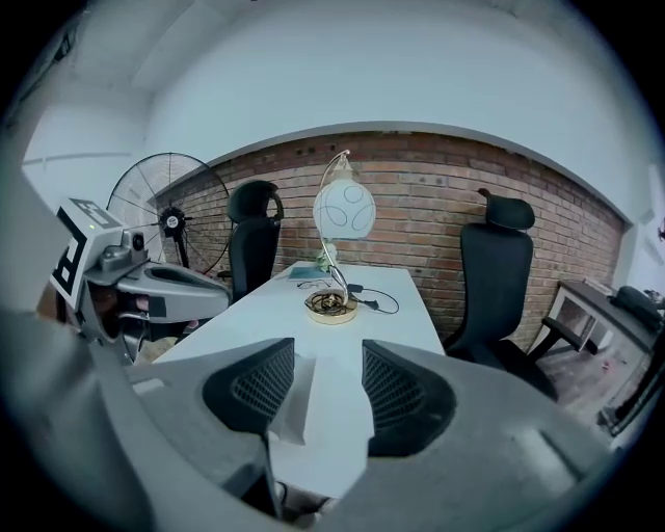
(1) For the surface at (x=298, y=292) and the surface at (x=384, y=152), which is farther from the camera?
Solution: surface at (x=384, y=152)
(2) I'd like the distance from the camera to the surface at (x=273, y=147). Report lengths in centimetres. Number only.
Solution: 78.4
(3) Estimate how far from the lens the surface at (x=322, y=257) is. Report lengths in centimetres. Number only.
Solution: 69.3
